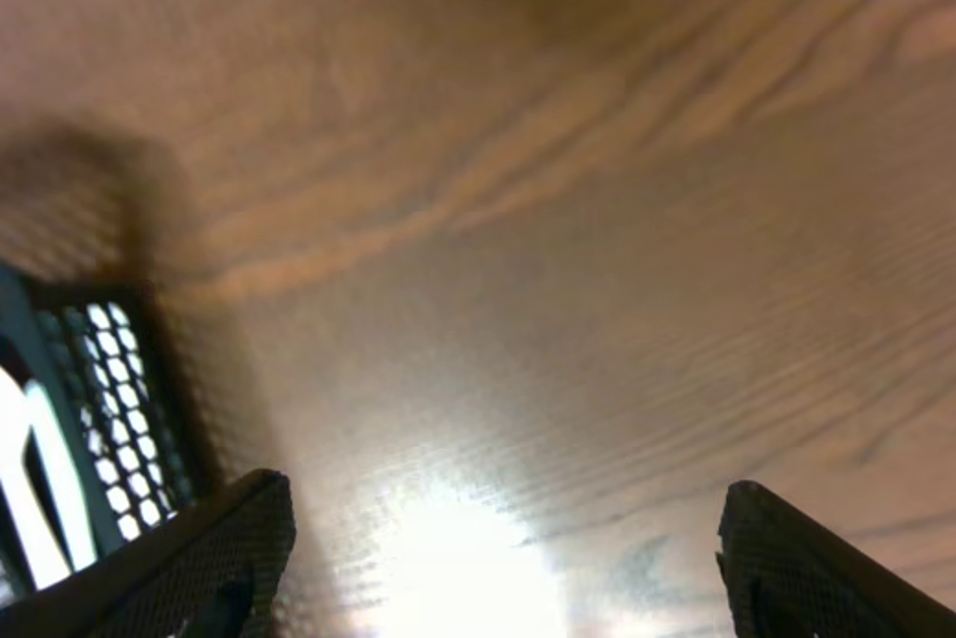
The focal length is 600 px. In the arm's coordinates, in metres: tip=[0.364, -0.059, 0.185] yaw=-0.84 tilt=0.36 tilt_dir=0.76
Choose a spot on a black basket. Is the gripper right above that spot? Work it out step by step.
Black basket: pixel (68, 335)
Going straight down, the gripper lands at: (509, 349)
Error right in the image ≈ -0.174 m
Error up in the image ≈ 0.013 m
Image right, in the arm's axes = (cos(yaw), sin(yaw)) = (cos(-0.84), sin(-0.84)) = (0.667, -0.745)
Image up, in the arm's axes = (-sin(yaw), cos(yaw)) = (0.745, 0.667)
Move = error right * image right + error up * image up = -0.174 * (0.667, -0.745) + 0.013 * (0.745, 0.667) = (-0.106, 0.138) m
Target = tip + move = (0.364, -0.059) + (-0.106, 0.138) = (0.258, 0.079) m
Length of the move = sqrt((-0.106)^2 + 0.138^2) = 0.174 m
Lined up (within 0.02 m)? 0.174 >= 0.02, so no
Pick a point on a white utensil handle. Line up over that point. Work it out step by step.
White utensil handle: pixel (43, 556)
Going straight down, the gripper lands at: (509, 349)
Error right in the image ≈ -0.233 m
Error up in the image ≈ -0.105 m
Image right, in the arm's axes = (cos(yaw), sin(yaw)) = (cos(-0.84), sin(-0.84)) = (0.667, -0.745)
Image up, in the arm's axes = (-sin(yaw), cos(yaw)) = (0.745, 0.667)
Move = error right * image right + error up * image up = -0.233 * (0.667, -0.745) + (-0.105) * (0.745, 0.667) = (-0.234, 0.104) m
Target = tip + move = (0.364, -0.059) + (-0.234, 0.104) = (0.130, 0.045) m
Length of the move = sqrt((-0.234)^2 + 0.104^2) = 0.256 m
Lined up already (within 0.02 m)? 0.256 >= 0.02, so no
